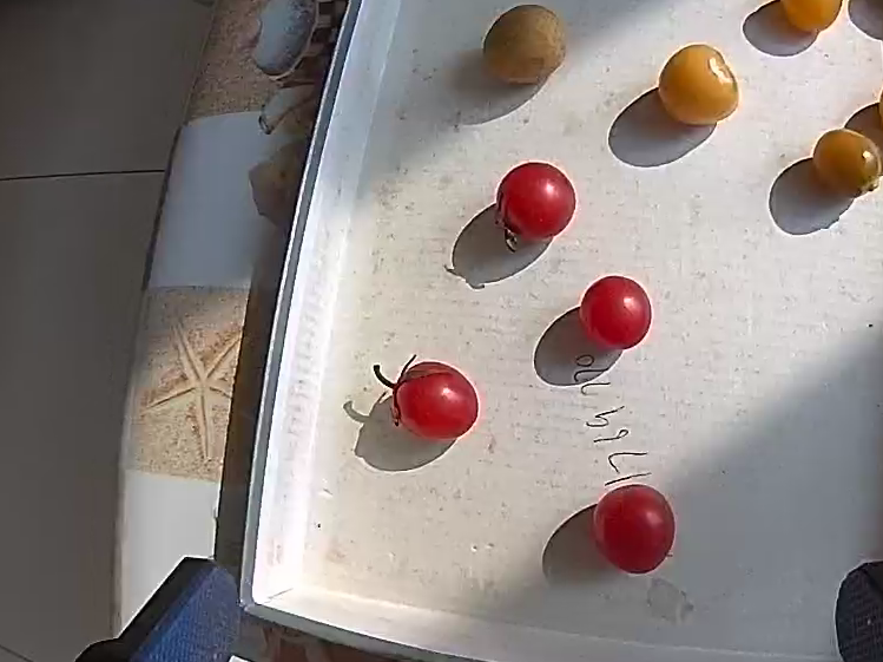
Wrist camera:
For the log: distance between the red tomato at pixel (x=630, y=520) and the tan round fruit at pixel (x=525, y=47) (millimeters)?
143 millimeters
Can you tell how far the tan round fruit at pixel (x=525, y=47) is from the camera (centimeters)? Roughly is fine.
21 centimeters
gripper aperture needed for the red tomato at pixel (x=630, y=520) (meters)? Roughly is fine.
0.02 meters
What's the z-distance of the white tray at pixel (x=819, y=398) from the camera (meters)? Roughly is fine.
0.20 meters
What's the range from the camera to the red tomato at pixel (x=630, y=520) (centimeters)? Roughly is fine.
19 centimeters
